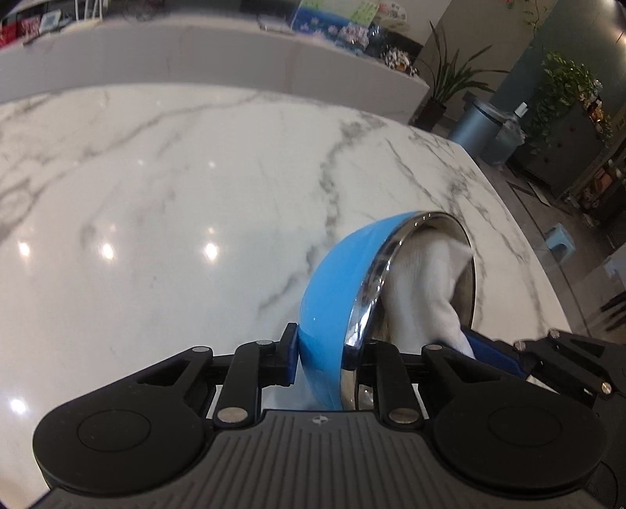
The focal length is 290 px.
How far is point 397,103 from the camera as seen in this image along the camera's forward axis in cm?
137.9

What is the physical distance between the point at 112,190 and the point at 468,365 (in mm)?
276

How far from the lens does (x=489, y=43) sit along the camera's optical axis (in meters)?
1.265

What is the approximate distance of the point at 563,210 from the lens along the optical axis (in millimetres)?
2398

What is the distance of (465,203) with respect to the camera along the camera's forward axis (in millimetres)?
410

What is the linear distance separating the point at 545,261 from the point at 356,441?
1.929m

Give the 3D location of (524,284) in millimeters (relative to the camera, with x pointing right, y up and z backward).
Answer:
(306, -35, -356)

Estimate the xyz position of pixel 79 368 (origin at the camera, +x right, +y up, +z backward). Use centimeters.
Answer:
(-14.9, -6.7, -12.6)

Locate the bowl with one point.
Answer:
[332, 297]

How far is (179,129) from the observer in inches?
10.78

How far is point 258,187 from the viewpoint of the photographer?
10.42 inches

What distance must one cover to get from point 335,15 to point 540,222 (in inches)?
76.53

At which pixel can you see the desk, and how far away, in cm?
(176, 188), 23.0 cm

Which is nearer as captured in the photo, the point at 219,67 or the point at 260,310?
the point at 260,310

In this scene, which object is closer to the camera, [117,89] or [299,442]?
[299,442]

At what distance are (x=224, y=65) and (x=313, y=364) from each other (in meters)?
1.342

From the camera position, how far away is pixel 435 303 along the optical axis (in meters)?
0.156

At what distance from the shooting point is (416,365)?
91 millimetres

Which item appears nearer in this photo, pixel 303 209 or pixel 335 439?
pixel 335 439
